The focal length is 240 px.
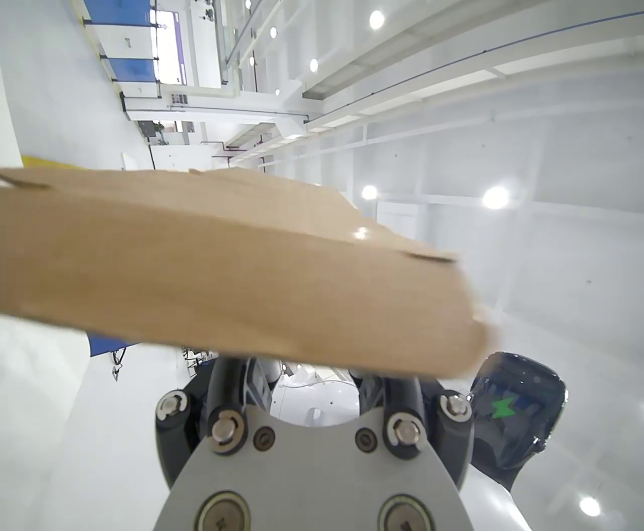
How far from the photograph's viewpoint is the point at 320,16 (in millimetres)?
4607

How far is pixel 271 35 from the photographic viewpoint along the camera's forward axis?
18.363 feet

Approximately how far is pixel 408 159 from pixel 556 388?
535.8cm

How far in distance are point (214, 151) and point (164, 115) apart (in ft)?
7.967

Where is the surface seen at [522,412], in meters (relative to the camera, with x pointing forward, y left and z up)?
(0.426, -0.397, -0.266)

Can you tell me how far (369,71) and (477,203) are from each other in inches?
136.63

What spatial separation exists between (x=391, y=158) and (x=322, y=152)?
7.255 feet

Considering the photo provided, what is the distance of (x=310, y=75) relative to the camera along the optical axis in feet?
17.794

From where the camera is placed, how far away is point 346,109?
501.0 cm

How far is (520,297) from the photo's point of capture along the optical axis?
3.915m

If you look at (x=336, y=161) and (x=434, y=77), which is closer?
(x=434, y=77)

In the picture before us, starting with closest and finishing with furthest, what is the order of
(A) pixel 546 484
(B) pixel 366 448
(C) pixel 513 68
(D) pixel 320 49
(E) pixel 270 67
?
1. (B) pixel 366 448
2. (C) pixel 513 68
3. (A) pixel 546 484
4. (D) pixel 320 49
5. (E) pixel 270 67

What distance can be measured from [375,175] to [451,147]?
1.752 meters

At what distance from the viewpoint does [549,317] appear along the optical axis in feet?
11.943

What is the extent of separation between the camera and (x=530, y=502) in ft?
12.752

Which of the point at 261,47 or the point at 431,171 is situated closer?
the point at 431,171

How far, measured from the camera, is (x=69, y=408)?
0.354m

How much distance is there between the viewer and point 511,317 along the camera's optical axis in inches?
160.28

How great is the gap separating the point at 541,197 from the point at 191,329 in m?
4.927

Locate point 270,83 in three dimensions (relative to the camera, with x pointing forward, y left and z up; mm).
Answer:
(6407, 1172, 5173)

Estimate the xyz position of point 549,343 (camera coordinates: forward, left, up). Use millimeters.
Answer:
(3691, -3858, -1175)

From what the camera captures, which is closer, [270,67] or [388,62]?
[388,62]

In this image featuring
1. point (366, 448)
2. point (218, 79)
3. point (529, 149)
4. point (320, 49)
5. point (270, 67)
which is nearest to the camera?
point (366, 448)
